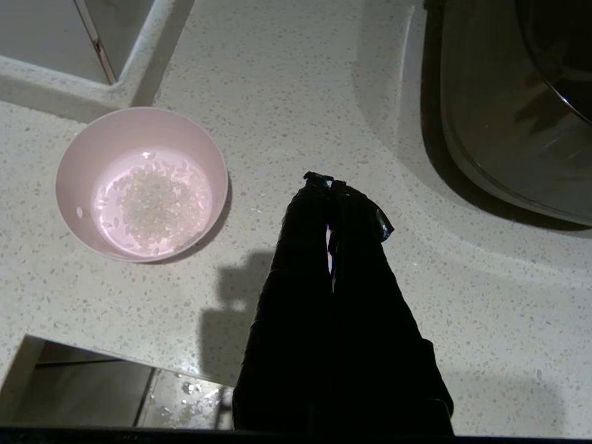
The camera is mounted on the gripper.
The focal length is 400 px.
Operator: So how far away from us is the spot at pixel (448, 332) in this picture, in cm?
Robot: 34.9 cm.
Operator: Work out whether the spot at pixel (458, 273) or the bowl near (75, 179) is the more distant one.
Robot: The spot at pixel (458, 273).
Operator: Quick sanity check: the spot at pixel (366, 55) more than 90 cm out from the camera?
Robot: No.
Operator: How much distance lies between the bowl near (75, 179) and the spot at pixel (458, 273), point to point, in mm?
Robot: 336 mm.
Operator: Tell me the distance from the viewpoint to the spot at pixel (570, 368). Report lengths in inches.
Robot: 14.0 in.
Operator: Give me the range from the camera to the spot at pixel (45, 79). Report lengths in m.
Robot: 0.296 m.
